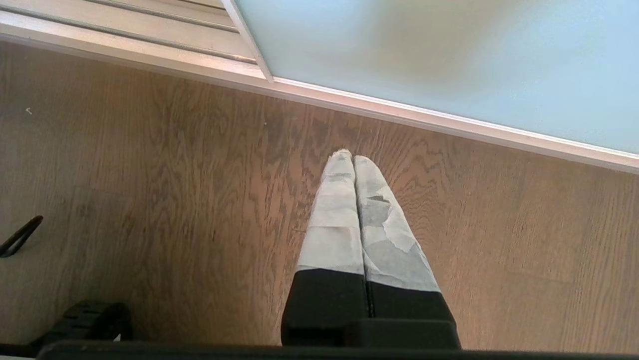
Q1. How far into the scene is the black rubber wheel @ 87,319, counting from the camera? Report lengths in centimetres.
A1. 49.5

